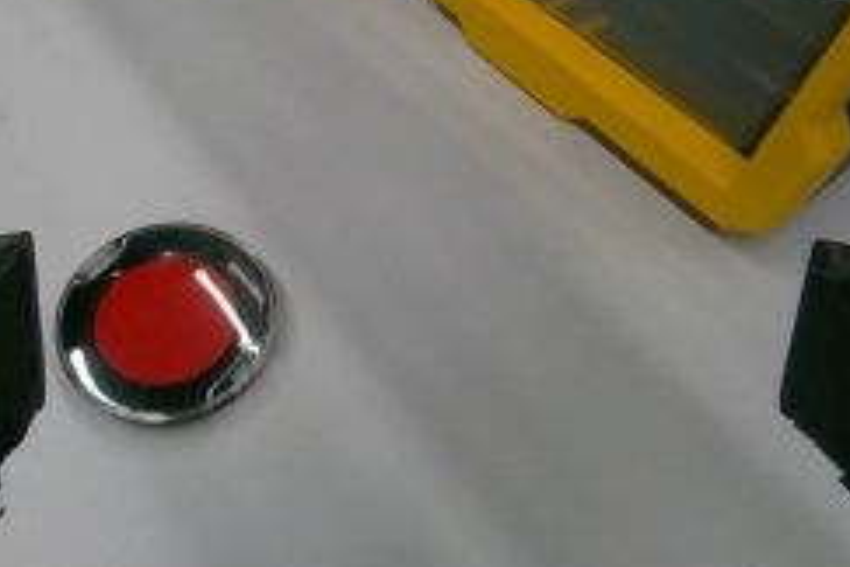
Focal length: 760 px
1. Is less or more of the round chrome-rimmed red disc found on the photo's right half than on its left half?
less
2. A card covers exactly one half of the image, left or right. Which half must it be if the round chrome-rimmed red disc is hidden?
left
